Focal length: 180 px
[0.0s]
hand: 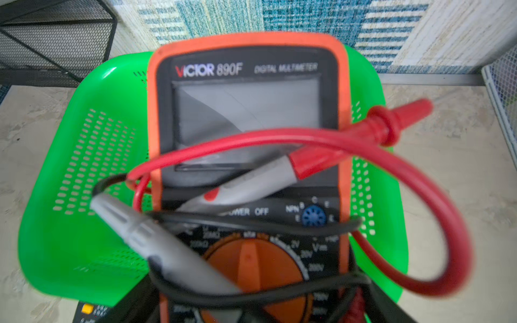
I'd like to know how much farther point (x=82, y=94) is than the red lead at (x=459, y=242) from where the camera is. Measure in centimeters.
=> 19.7 centimeters
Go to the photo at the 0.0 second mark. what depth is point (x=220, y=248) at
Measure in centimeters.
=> 7.3 centimeters
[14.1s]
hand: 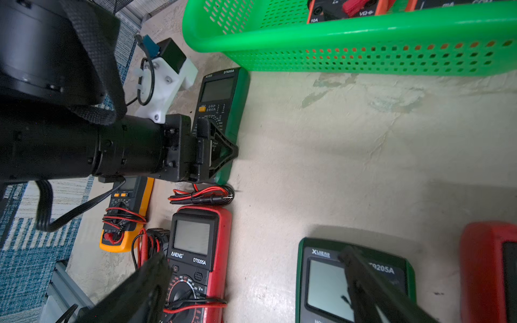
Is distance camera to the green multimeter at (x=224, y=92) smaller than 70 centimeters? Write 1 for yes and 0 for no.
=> 1
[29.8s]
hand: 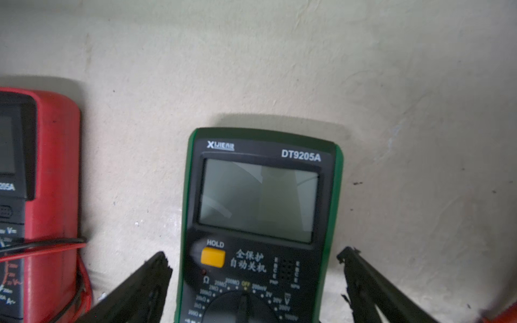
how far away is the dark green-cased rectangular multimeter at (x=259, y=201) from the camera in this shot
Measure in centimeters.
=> 9.8 centimeters
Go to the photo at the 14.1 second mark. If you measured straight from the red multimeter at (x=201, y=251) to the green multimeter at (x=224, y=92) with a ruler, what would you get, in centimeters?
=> 21.1 centimeters
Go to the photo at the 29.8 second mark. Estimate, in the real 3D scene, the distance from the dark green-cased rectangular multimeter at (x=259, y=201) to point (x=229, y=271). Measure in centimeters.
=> 3.9 centimeters
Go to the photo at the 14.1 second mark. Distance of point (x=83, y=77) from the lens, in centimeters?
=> 11.9 centimeters
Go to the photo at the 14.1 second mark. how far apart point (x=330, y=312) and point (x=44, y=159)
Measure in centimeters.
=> 23.5 centimeters
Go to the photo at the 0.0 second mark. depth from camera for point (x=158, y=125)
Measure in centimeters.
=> 8.2 centimeters
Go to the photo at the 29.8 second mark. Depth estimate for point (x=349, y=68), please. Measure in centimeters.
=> 11.5 centimeters
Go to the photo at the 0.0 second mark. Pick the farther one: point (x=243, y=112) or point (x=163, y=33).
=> Point (x=163, y=33)
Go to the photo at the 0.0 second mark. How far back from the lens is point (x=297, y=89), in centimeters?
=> 7.7 centimeters
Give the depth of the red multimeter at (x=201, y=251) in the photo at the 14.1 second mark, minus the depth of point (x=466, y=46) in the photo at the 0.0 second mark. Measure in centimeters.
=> -3.9 centimeters
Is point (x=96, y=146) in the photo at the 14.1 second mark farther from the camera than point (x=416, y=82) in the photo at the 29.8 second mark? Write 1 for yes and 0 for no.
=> 1
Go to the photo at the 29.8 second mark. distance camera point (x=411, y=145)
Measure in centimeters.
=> 11.2 centimeters
